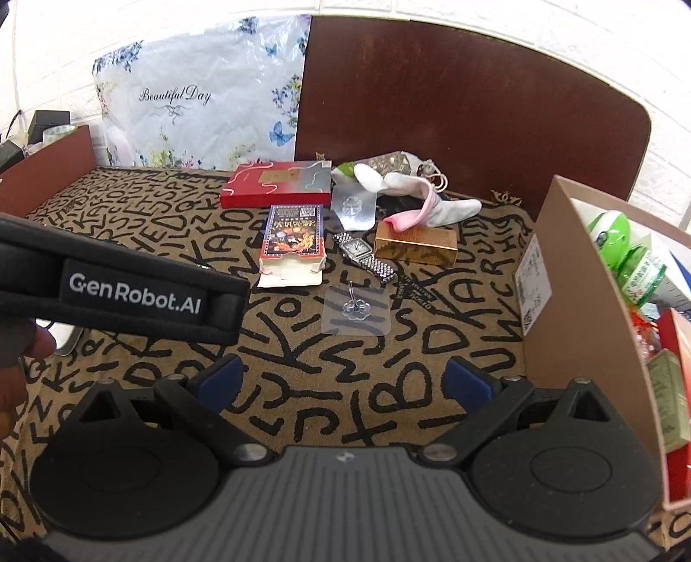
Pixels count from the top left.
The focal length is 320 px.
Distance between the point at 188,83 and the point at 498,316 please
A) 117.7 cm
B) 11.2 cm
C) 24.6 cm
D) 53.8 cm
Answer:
D
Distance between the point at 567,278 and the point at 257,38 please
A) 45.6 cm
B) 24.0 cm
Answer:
A
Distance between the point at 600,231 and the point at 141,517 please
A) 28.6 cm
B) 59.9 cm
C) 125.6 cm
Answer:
A
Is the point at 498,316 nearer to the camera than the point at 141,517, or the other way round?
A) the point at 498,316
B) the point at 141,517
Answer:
B
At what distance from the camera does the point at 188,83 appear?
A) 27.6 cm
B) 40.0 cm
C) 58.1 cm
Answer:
B
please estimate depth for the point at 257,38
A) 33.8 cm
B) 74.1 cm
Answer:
A
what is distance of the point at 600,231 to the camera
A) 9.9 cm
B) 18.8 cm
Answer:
B
